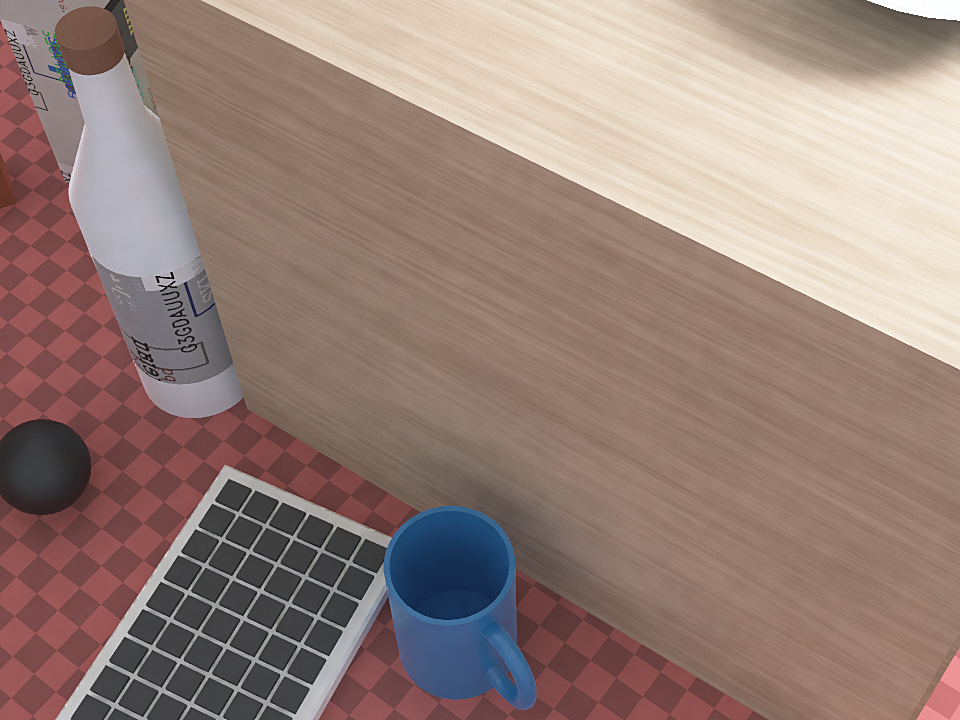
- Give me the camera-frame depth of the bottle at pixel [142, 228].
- 80.1 cm
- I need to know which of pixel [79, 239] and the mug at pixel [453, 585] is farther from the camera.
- Pixel [79, 239]
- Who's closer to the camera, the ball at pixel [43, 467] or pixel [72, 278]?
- The ball at pixel [43, 467]
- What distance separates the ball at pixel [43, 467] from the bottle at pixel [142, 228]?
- 17.2 cm
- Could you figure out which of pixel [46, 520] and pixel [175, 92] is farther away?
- Pixel [46, 520]
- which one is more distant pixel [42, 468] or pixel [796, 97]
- Pixel [42, 468]
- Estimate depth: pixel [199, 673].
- 84.3 cm
